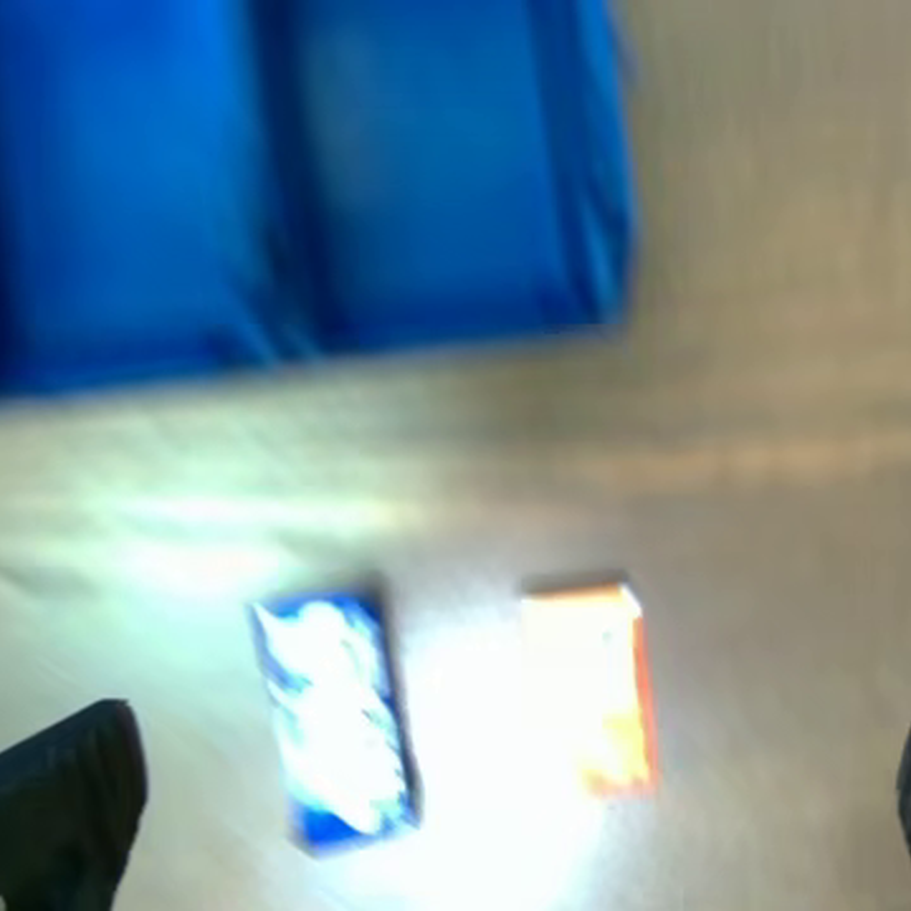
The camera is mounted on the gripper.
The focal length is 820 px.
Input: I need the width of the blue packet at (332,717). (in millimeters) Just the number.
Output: 43
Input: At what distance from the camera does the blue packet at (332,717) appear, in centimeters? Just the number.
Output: 26.9
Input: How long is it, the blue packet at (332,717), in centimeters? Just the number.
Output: 8.5
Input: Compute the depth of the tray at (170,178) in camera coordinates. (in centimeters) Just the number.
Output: 26.9
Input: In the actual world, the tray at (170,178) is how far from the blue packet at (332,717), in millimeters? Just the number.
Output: 185
